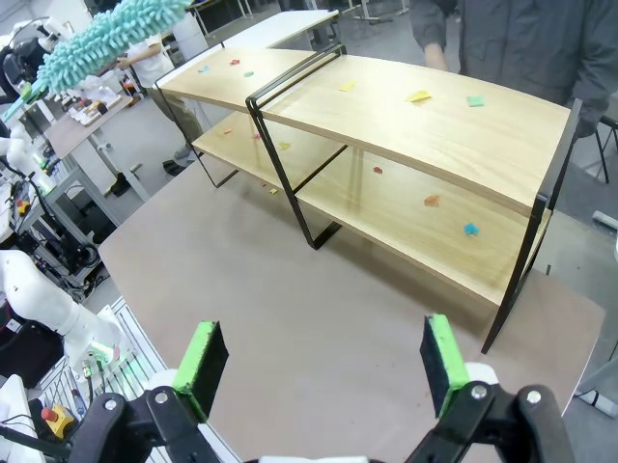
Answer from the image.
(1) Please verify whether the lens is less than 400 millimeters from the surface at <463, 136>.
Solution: yes
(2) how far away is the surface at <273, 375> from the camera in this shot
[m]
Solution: 0.582 meters
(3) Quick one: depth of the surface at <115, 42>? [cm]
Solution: 41.5 centimeters
